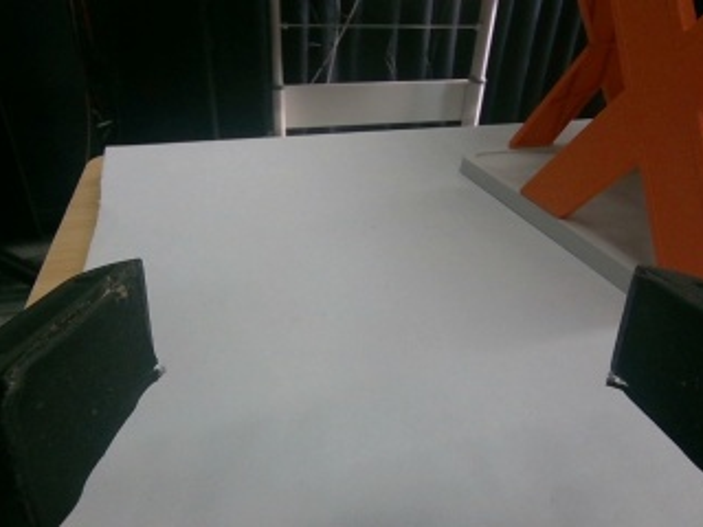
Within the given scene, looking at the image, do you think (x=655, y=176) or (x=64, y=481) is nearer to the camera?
(x=64, y=481)

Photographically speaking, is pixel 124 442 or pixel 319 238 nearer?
pixel 124 442

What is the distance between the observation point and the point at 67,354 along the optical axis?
65mm

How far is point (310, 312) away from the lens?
0.208m

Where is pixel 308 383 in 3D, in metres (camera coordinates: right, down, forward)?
(-0.016, 0.043, 0.173)

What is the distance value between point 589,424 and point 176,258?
0.197 meters

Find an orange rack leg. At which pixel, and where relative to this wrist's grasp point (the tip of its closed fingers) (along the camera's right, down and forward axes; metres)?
(662, 141), offset (0.126, -0.059, 0.091)

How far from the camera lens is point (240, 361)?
18.1 centimetres

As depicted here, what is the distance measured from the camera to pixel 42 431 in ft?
0.197

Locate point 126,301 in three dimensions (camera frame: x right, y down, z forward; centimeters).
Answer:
(-3.9, 0.7, 8.2)

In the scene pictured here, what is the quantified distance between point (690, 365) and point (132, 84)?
180.5 cm

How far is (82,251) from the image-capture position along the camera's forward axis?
0.282 m

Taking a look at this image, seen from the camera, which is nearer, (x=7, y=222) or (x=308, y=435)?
(x=308, y=435)

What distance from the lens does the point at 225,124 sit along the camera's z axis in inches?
67.90

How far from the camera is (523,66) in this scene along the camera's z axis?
2.275 m

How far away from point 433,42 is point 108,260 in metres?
2.178

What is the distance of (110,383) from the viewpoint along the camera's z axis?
0.250 feet

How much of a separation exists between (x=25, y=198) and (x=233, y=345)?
1493 mm
